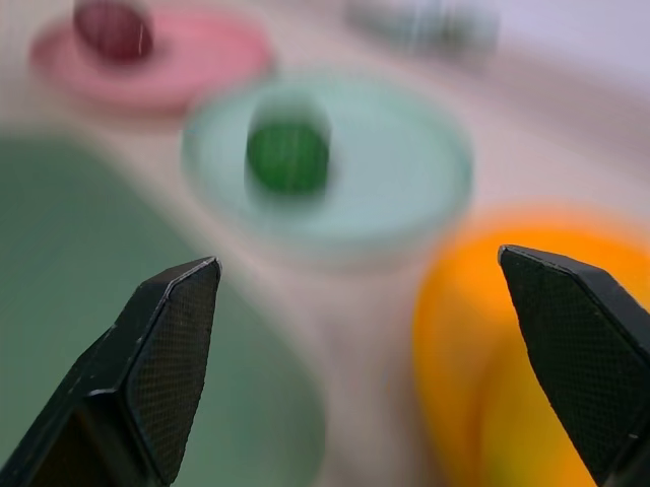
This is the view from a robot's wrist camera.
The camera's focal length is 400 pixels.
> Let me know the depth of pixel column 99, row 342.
About 2.5 in.
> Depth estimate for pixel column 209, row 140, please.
About 11.0 in.
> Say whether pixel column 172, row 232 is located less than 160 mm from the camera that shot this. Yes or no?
No.
